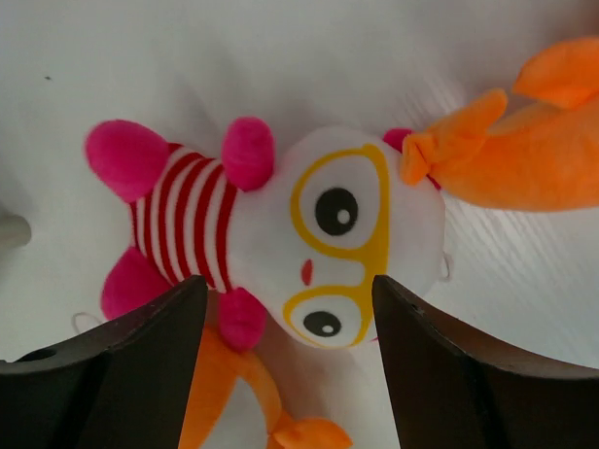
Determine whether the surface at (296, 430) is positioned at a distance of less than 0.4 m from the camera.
yes
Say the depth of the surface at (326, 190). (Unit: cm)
It's 17.1 cm away.
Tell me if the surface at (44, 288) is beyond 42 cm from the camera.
no
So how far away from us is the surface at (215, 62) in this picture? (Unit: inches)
9.7 in or so.
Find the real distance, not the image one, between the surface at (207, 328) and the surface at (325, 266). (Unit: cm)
8.4 cm or so.
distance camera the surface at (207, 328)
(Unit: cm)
Maybe 21.3 cm.
